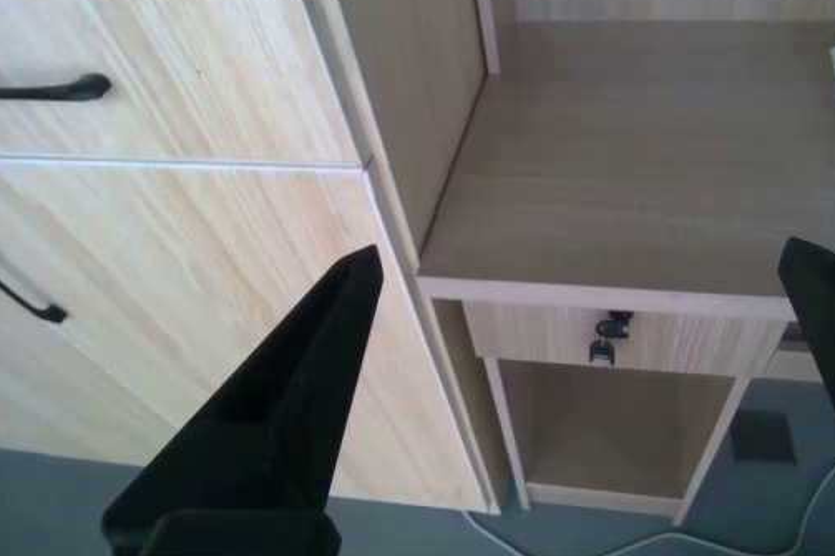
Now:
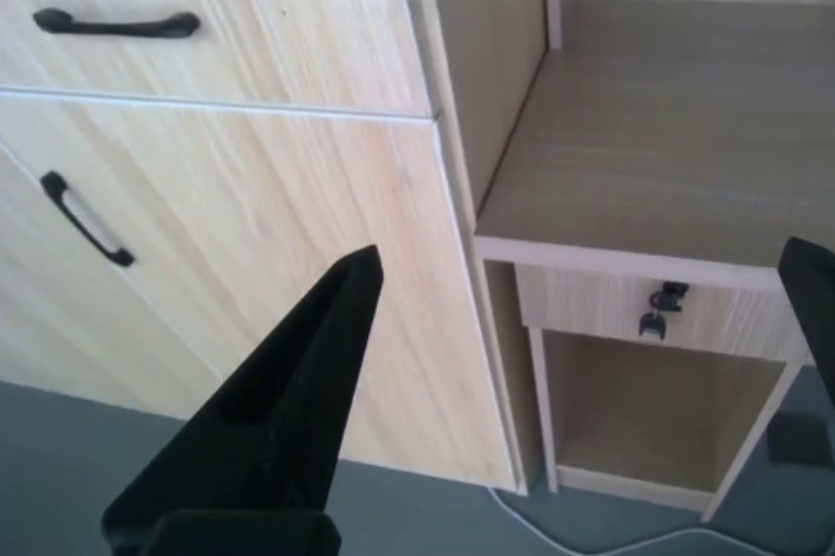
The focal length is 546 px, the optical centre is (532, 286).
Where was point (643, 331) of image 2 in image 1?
[593, 357]
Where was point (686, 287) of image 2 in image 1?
[631, 315]
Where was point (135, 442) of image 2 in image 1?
[95, 488]
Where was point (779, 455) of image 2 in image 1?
[743, 454]
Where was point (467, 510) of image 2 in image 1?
[439, 534]
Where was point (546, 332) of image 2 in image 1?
[502, 361]
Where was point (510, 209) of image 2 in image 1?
[453, 247]
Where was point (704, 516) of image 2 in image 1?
[675, 521]
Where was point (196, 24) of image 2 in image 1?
[107, 85]
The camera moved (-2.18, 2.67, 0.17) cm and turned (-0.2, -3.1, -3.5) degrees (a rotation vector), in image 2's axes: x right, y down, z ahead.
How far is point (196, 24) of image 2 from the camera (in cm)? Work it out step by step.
Match in image 1: (107, 85)
Lens distortion: small
With the camera's turn undone = (107, 85) rotated by (0.2, 3.1, 3.5) degrees = (164, 67)
Parallax in y = 67 - 24 = 43 px
Pixels from centre = 67 - 286 = -219 px
Depth = (focal length * move down - pixels from centre * move ahead) / parallax = (546 * 2.67 - (-219) * 0.17) / 43 = (1457.82 - (-37.23)) / 43 = 1495.05 / 43 = 34.8 cm
